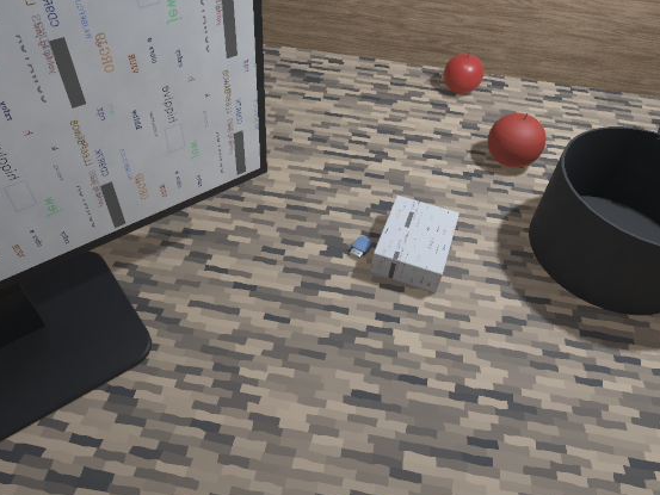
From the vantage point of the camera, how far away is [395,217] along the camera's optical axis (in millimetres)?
636

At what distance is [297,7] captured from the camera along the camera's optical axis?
116.1 cm

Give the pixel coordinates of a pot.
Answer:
(646, 204)

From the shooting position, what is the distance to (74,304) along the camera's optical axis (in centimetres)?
55.7

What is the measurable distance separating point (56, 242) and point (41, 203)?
48mm

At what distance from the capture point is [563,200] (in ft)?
1.92

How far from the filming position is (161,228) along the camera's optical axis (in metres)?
0.65

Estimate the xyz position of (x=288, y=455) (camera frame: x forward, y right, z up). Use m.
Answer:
(0.481, -0.038, -0.188)

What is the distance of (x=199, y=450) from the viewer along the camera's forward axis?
0.48m

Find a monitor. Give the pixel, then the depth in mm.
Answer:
[30, 128], 386 mm

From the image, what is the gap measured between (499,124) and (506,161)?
0.170 ft

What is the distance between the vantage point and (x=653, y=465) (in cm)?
49.8

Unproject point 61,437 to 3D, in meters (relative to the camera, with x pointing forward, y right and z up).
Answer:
(0.477, -0.244, -0.172)

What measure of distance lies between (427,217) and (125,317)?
1.183ft

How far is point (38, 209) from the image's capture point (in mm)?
434

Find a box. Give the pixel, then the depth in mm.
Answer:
[414,243], 610 mm
